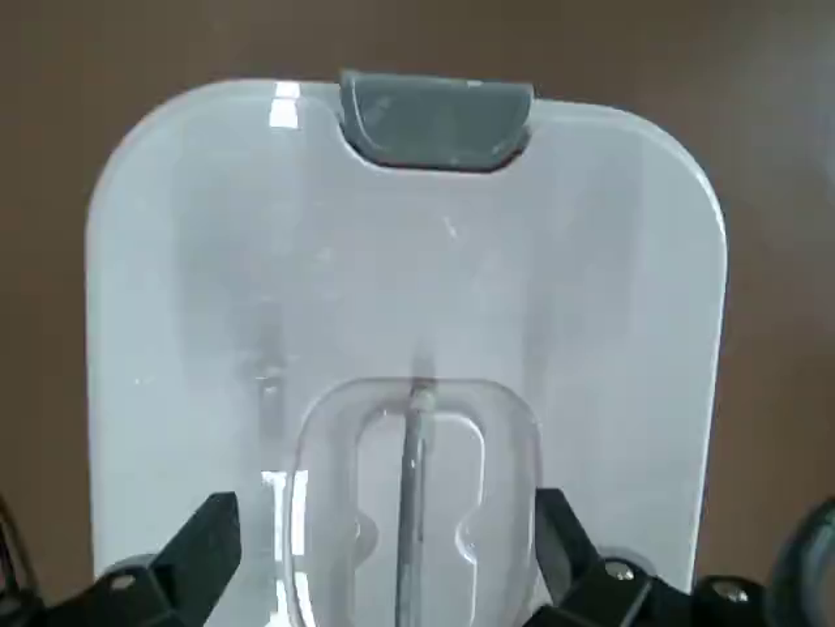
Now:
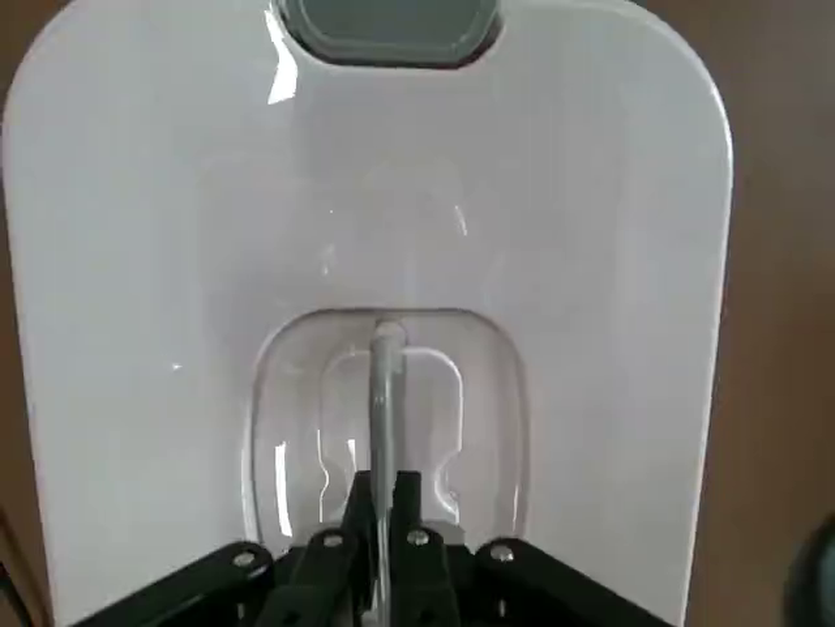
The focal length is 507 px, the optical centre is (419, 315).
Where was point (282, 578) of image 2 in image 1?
on the gripper
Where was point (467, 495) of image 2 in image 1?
[481, 544]
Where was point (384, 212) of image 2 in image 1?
[414, 285]
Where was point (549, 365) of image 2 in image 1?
[560, 424]
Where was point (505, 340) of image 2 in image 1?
[520, 401]
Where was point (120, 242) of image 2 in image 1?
[176, 308]
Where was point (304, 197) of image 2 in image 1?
[343, 271]
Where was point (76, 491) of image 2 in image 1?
[119, 536]
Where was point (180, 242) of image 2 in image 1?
[230, 309]
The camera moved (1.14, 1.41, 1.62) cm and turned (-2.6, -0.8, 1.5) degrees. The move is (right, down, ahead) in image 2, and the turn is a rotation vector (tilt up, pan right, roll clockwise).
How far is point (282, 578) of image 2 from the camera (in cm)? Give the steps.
Match in image 1: it moves with the camera, so can't triangulate
Estimated depth: about 10.4 cm
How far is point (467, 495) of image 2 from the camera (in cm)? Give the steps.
Match in image 1: (481, 544)
Lens distortion: small
Corrected for the turn = (481, 544) rotated by (2.6, 0.8, -1.5) degrees = (493, 515)
Parallax in x = 493 - 467 = 26 px
Pixels from centre = 493 - 419 = 74 px
Depth = (focal length * move right - pixels from centre * move ahead) / parallax = (507 * 1.14 - 74 * 1.62) / 26 = (577.98 - 119.88) / 26 = 458.1 / 26 = 17.6 cm
